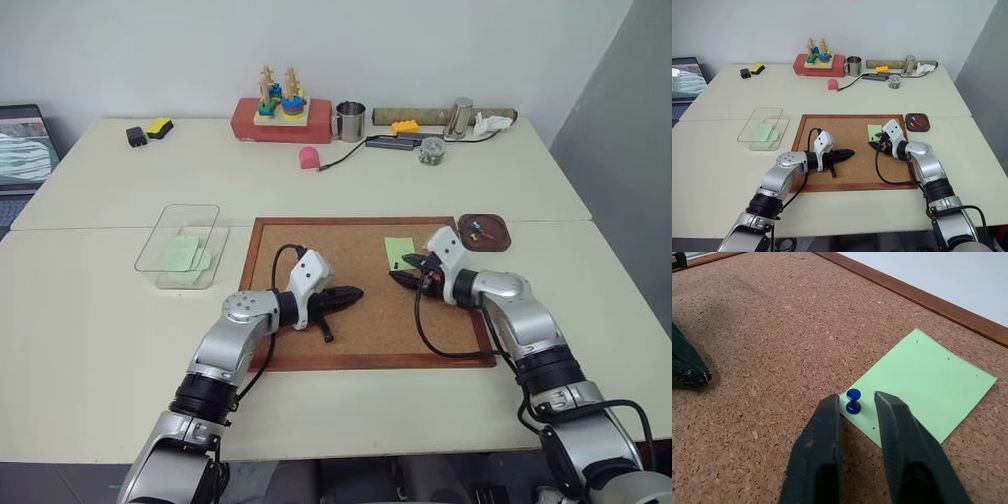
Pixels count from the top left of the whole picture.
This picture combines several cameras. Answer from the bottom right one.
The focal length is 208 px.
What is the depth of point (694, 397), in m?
0.112
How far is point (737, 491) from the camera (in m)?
0.082
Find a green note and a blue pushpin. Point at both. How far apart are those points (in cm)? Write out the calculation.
Green note: pixel (924, 380), depth: about 11.5 cm
Blue pushpin: pixel (853, 401), depth: about 9.9 cm
Gap across the image: about 4.2 cm
Depth gap = 11.5 - 9.9 = 1.6 cm
Distance = sqrt(gap across the image^2 + depth gap^2) = sqrt(4.2^2 + 1.6^2) = 4.5 cm
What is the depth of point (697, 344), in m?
0.141
